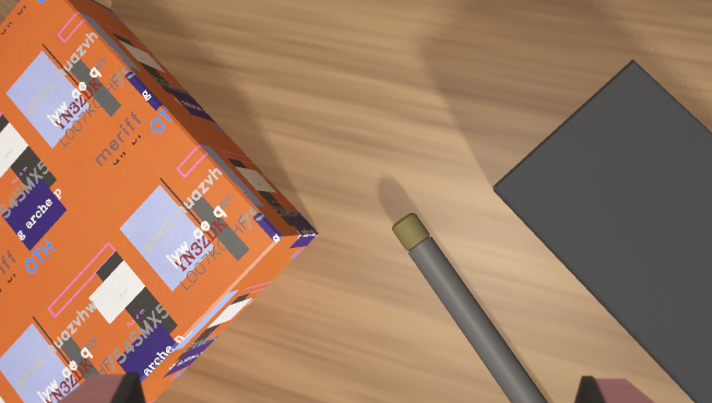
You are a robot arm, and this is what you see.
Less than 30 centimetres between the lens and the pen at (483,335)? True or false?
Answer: true
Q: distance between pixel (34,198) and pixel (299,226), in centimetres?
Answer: 8.5 centimetres
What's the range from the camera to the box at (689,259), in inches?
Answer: 5.8 inches
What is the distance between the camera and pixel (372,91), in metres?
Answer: 0.200 metres
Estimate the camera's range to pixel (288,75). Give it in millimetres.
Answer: 207 millimetres
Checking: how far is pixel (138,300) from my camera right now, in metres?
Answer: 0.179 metres
